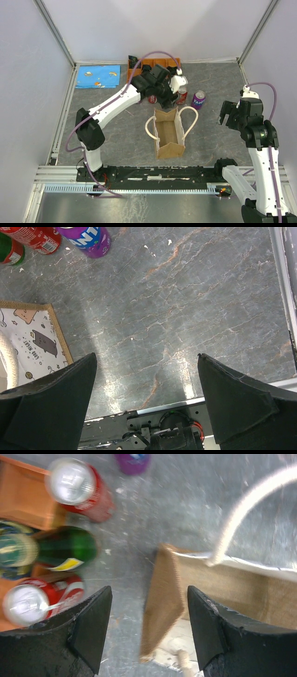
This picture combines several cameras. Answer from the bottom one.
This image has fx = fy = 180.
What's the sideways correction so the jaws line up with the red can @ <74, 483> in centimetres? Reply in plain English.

For the red can @ <74, 483>: 8.8 centimetres to the left.

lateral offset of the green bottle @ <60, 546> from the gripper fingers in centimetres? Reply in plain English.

Best guess: 10.1 centimetres to the left.

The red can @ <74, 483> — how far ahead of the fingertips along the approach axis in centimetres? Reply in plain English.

Around 13.1 centimetres forward.

